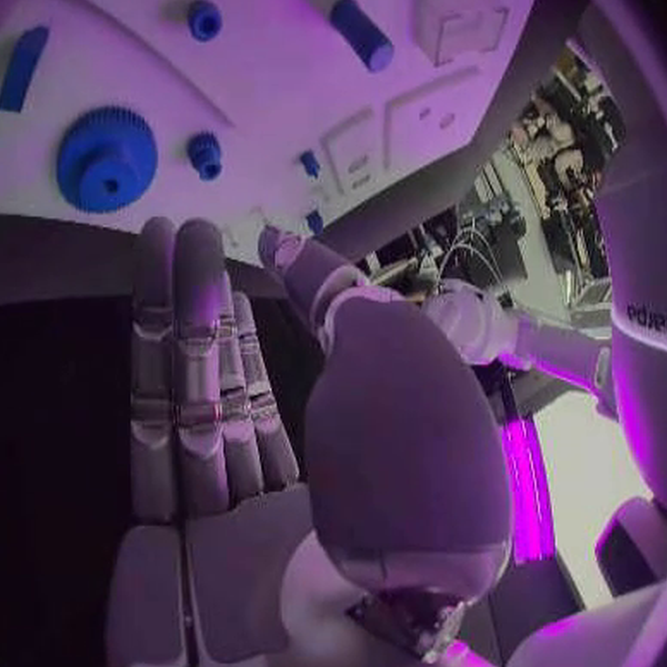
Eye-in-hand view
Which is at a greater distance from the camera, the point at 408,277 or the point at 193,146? The point at 408,277
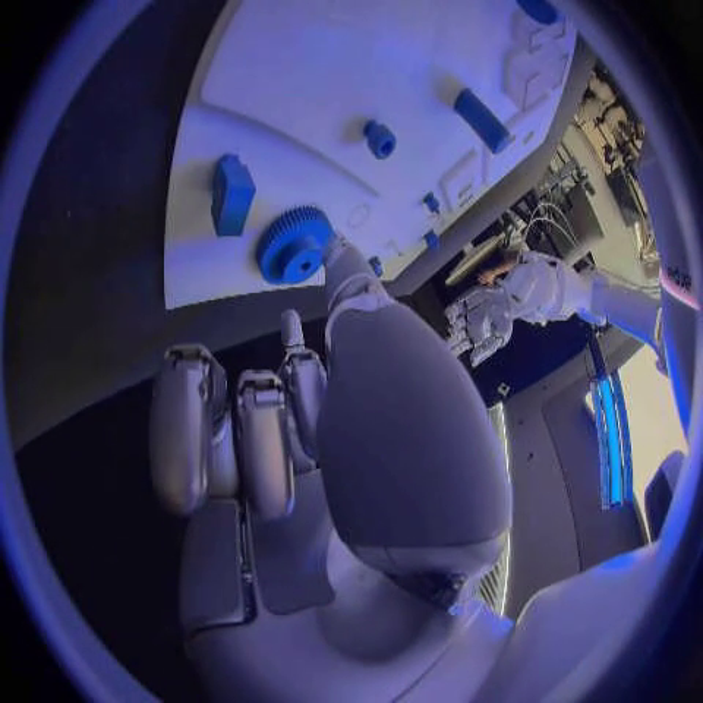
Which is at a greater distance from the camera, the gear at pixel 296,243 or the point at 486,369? The point at 486,369
